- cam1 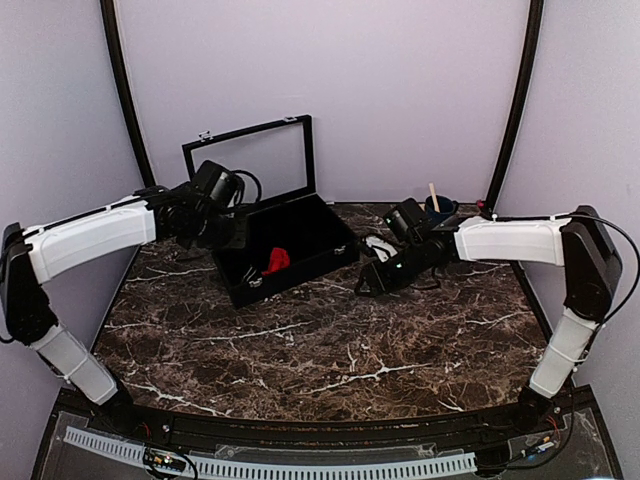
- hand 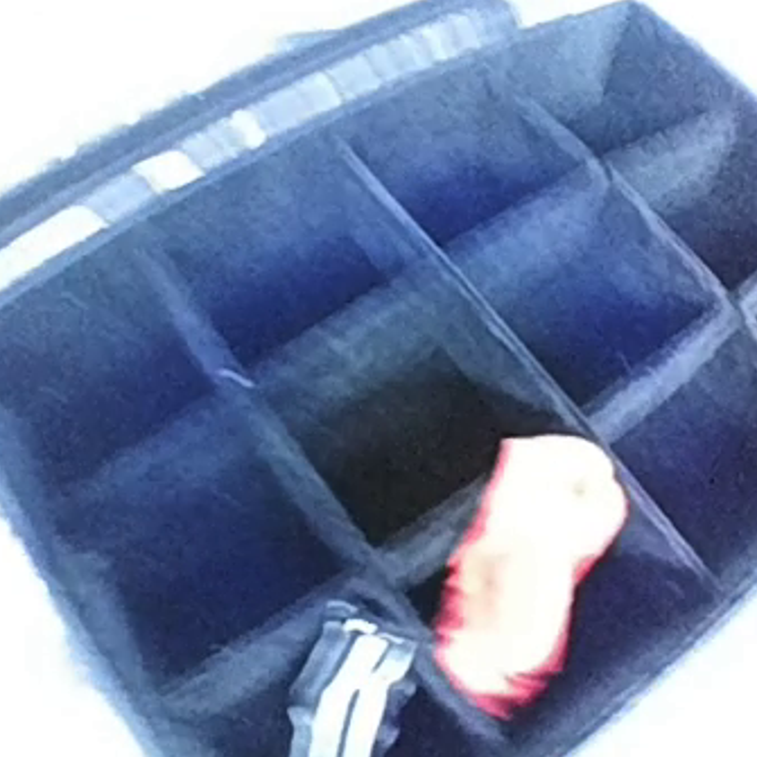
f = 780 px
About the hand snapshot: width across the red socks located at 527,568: 1.7 inches.
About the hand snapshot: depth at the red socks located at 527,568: 9.8 inches.
